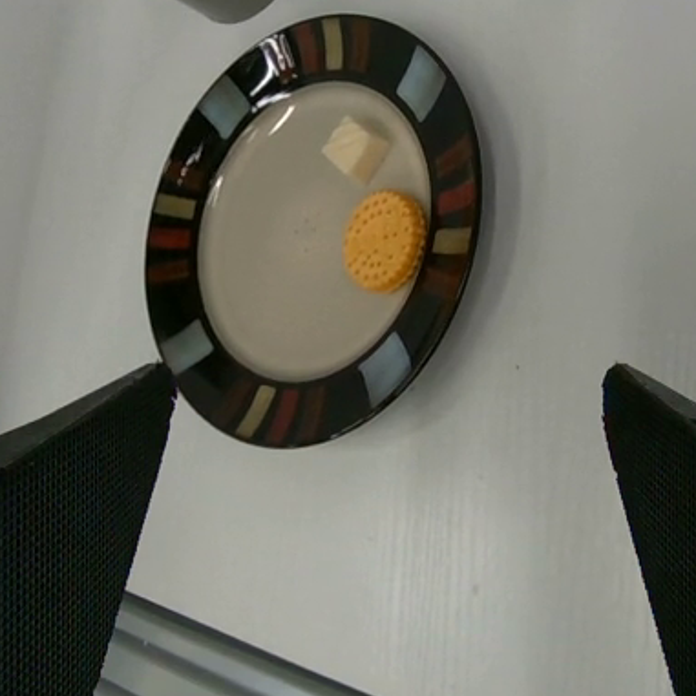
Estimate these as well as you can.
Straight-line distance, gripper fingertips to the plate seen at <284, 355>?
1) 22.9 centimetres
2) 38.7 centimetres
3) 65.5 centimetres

1)

